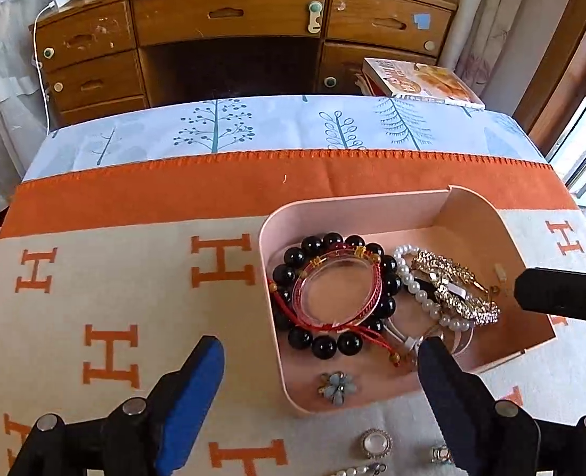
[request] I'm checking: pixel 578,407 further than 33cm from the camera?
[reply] no
